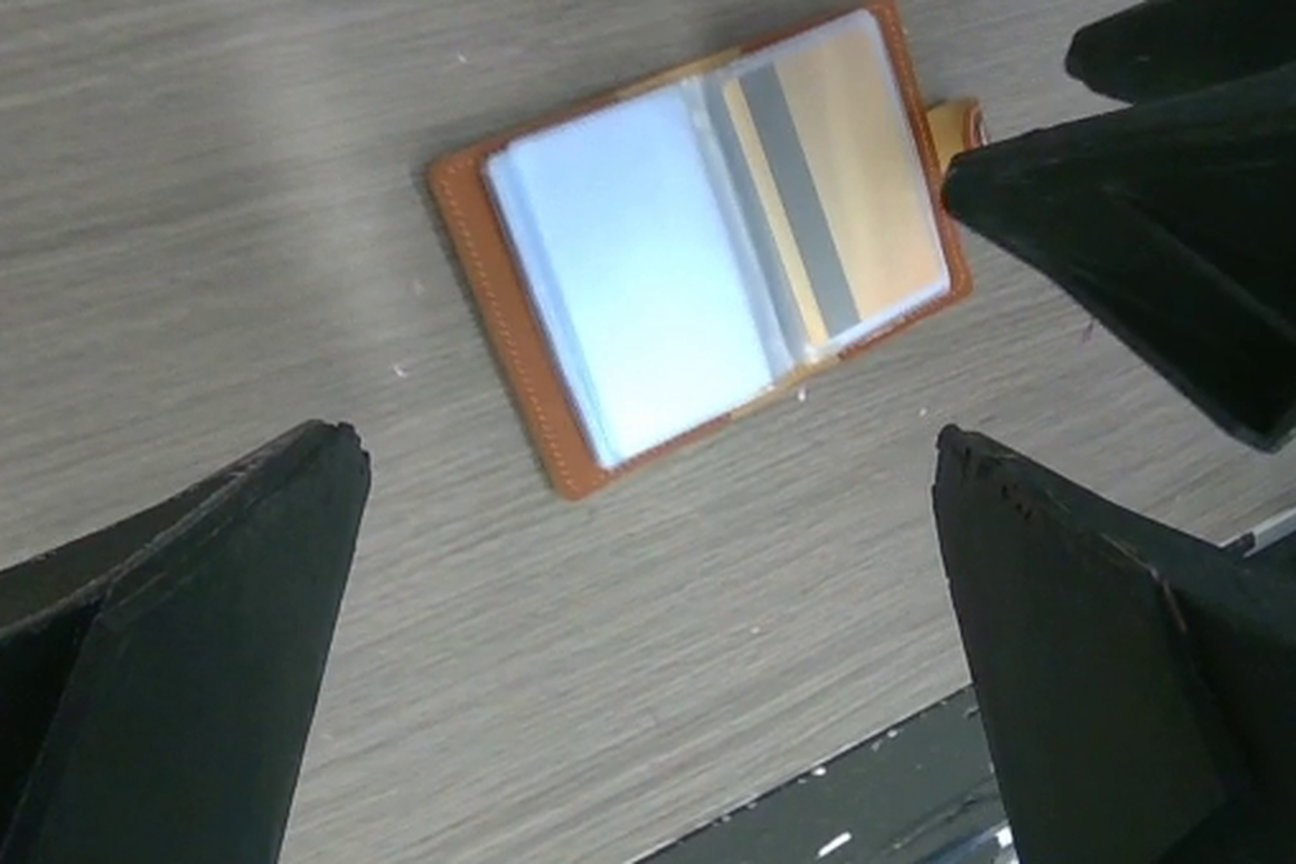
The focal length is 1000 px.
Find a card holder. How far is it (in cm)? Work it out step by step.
Pixel: (707, 235)
Endpoints: (670, 71), (798, 378)
Apparent size = √((798 - 670)² + (378 - 71)²) = 333 px
True size ≈ 10.0 cm
Distance from the camera = focal length · true size / apparent size = 1000 · 10.0 / 333 = 30.0 cm
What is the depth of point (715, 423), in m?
0.304
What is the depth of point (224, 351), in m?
0.250
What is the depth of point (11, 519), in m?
0.235
